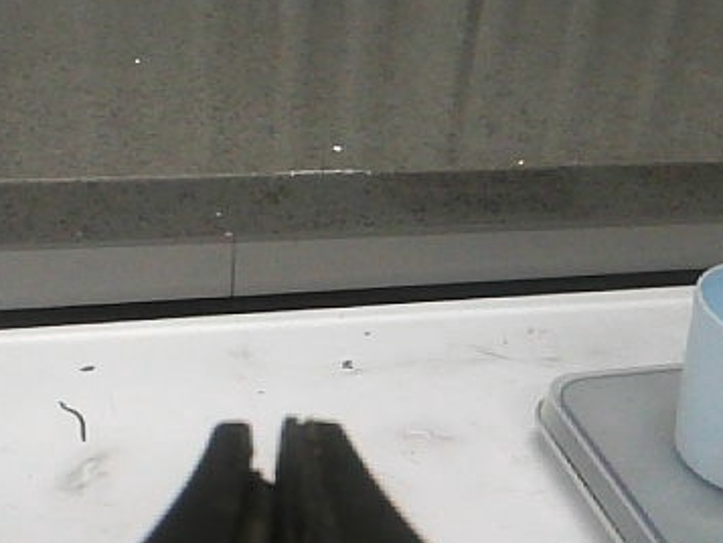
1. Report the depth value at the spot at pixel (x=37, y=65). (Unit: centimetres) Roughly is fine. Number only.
67
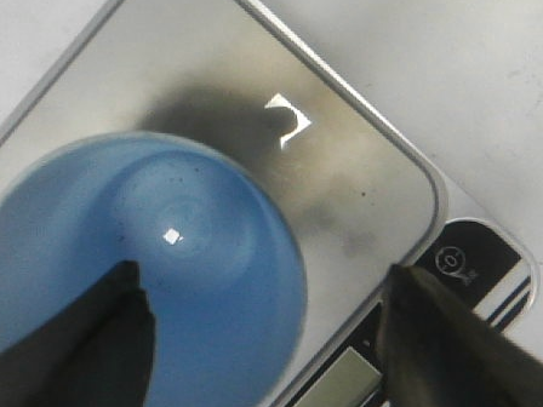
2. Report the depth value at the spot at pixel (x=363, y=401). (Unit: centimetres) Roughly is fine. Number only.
24
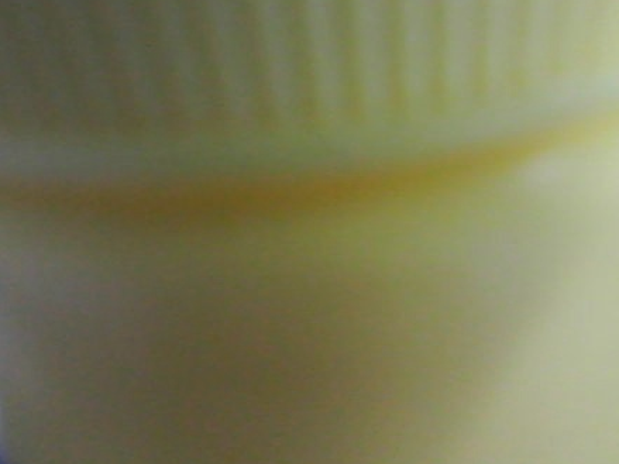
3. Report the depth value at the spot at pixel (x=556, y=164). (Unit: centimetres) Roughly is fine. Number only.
9
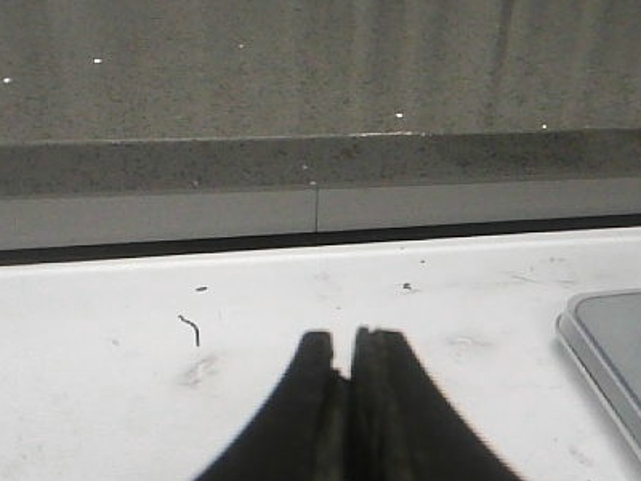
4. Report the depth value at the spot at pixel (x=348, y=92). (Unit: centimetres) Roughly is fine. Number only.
63
